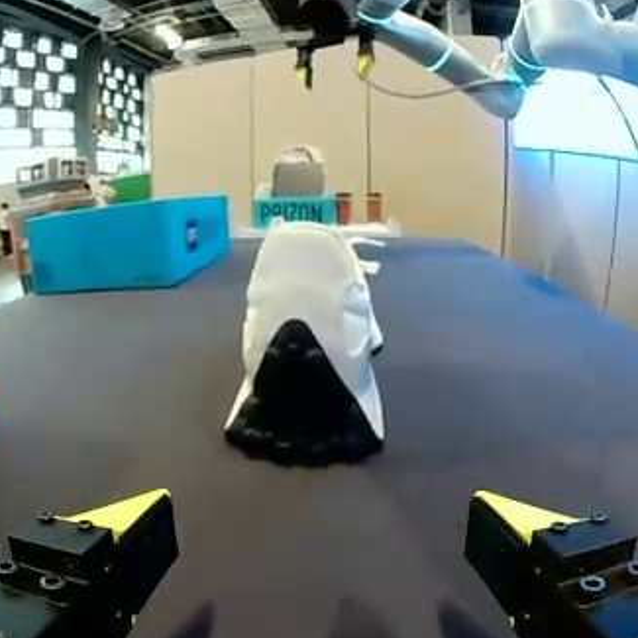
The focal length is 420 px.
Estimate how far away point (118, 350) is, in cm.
37.6
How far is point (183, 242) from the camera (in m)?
0.658
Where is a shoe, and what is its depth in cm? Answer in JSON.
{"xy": [311, 334], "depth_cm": 19.3}
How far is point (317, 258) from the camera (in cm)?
19.5
